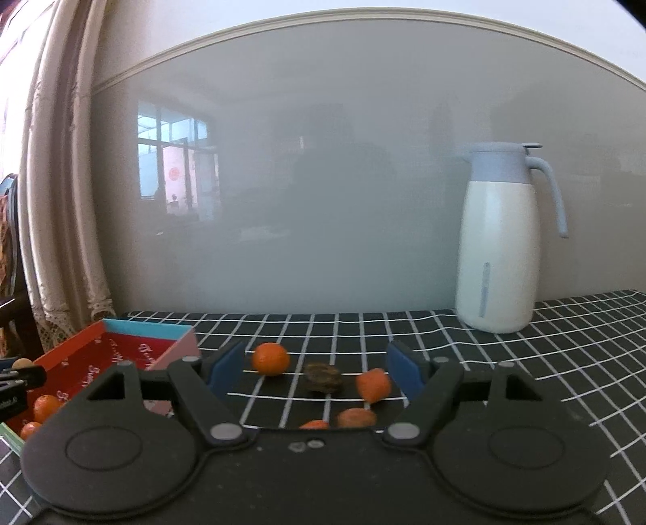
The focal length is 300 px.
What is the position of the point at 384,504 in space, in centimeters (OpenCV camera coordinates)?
(1.1, 3.7, 3.7)

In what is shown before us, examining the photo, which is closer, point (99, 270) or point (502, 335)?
point (502, 335)

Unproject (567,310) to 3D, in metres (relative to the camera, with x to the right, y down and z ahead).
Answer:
(0.442, 0.061, 0.394)

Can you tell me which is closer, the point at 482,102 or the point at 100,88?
the point at 482,102

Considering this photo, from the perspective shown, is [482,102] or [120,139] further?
[120,139]

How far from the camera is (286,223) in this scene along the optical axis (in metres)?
0.497

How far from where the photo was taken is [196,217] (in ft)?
1.689

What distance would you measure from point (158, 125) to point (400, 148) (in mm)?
459

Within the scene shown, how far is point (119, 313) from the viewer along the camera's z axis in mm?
591

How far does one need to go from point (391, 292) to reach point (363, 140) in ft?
0.844

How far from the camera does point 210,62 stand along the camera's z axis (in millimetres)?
439

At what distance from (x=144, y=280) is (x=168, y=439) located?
2.008ft

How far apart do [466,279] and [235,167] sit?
41.3 centimetres

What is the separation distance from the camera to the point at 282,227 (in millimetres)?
499

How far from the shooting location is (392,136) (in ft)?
1.446

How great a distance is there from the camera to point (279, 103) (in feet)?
1.472

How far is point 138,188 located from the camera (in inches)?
20.37
